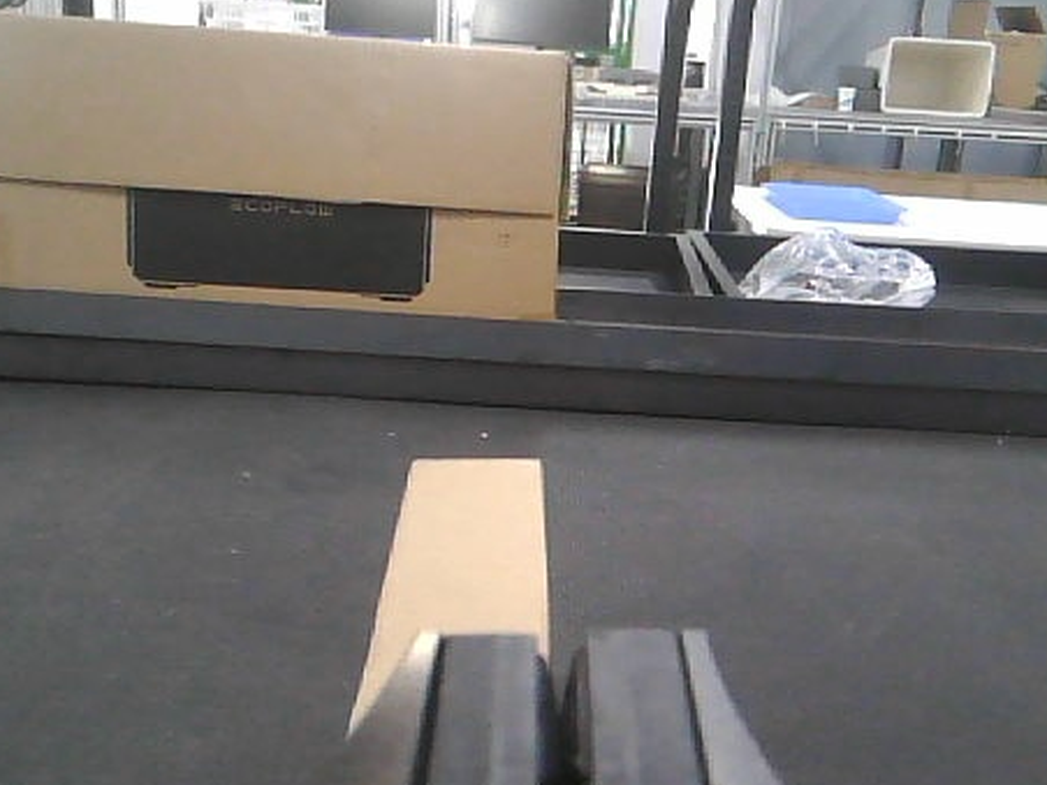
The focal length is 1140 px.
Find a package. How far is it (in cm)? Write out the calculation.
Pixel: (172, 163)
Endpoints: (260, 302), (278, 36)
Apparent span = sqrt((278 - 260)^2 + (302 - 36)^2) = 267 px
Real span: about 21.7 cm
Distance from the camera = focal length * real span / apparent span = 1140 * 21.7 / 267 = 92.7 cm
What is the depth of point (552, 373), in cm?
96.0
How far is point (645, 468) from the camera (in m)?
0.861
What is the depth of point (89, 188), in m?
0.947
